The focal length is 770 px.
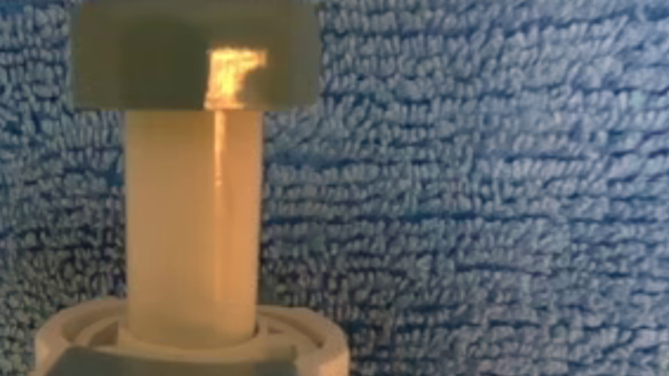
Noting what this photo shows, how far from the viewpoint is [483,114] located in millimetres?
96

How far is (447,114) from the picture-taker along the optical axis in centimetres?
9.6

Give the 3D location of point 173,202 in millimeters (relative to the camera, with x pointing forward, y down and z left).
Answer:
(75, 1, 16)

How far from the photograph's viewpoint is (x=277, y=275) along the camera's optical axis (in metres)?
0.101

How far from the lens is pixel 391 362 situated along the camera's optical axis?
0.103 metres

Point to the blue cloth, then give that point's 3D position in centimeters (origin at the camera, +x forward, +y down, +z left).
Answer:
(648, 202), at (9.8, 0.2, -3.5)

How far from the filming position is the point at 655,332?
10.2 centimetres

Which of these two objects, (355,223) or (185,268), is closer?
(185,268)

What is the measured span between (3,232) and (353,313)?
4.9cm

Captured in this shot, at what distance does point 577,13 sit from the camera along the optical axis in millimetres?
94

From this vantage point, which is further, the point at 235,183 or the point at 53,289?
the point at 53,289

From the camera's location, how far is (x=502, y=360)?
103 millimetres

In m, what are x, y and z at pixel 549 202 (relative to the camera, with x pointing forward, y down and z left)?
(0.098, 0.002, -0.024)

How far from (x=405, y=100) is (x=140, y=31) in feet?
0.120

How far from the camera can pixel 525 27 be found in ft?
0.309

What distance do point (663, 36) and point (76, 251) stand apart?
0.241 ft
